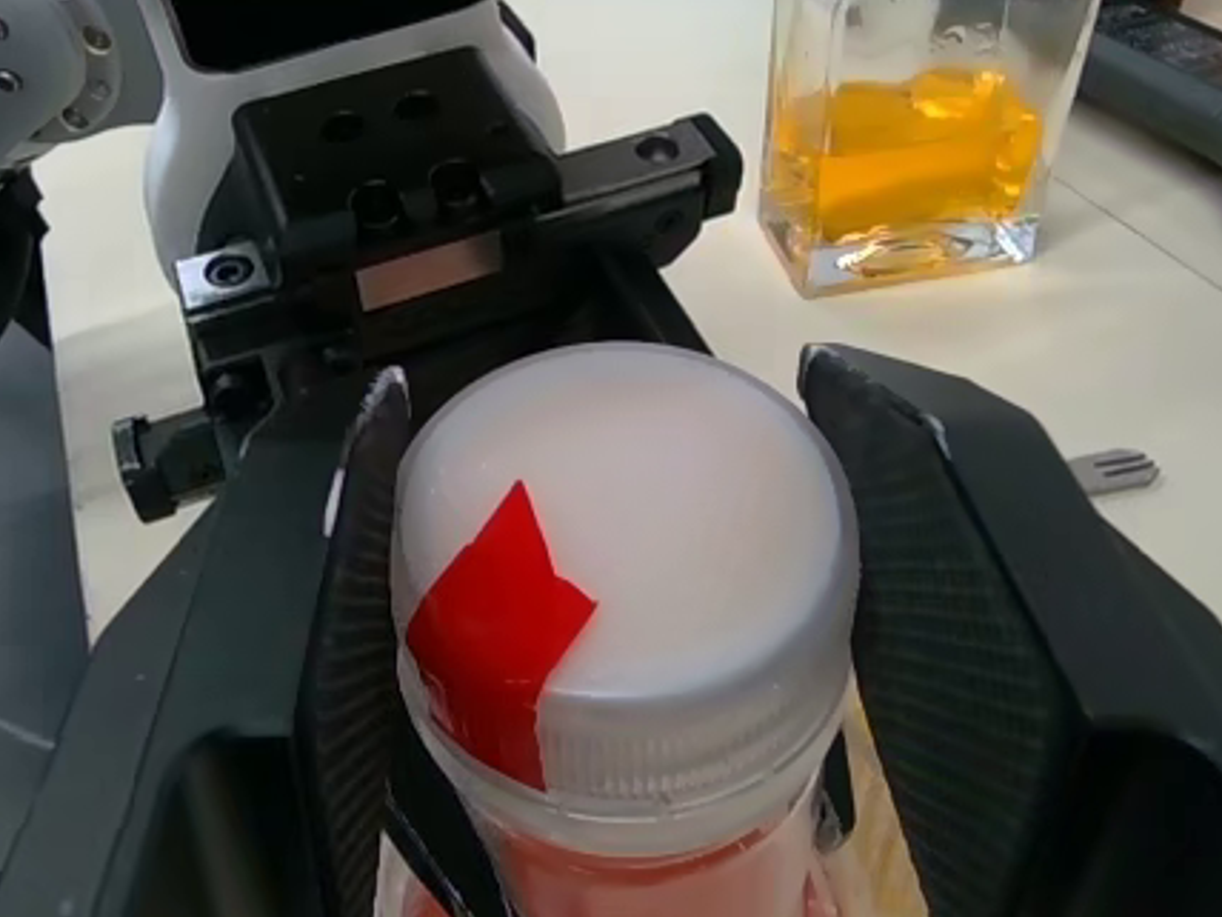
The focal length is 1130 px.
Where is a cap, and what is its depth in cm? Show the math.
Location: (623, 555)
Endpoints: (625, 344), (625, 852)
Size in pixels = 852 − 344 = 508 px
Actual size ≈ 4.0 cm
Depth = focal length × actual size ÷ size in pixels = 1130 × 4.0 ÷ 508 = 8.9 cm
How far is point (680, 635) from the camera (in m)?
0.076
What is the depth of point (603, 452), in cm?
8.8
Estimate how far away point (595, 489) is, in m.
0.086
